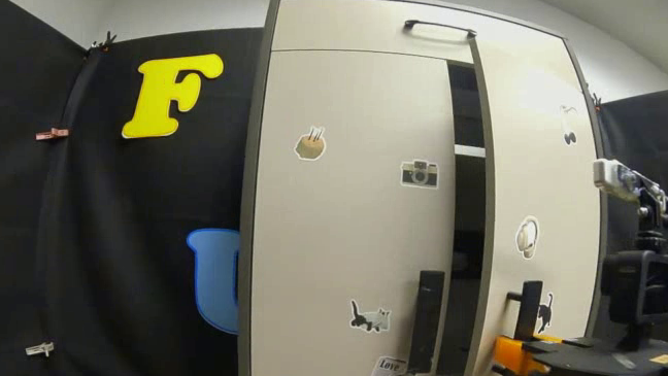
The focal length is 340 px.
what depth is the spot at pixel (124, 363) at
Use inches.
The spot at pixel (124, 363) sits about 27.0 in away.
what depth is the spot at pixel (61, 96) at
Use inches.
The spot at pixel (61, 96) sits about 27.5 in away.
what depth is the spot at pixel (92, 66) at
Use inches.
The spot at pixel (92, 66) sits about 30.6 in away.
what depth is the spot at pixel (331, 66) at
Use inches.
The spot at pixel (331, 66) sits about 17.6 in away.
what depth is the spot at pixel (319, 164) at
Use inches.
The spot at pixel (319, 164) sits about 16.5 in away.
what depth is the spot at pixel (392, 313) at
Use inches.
The spot at pixel (392, 313) sits about 15.2 in away.
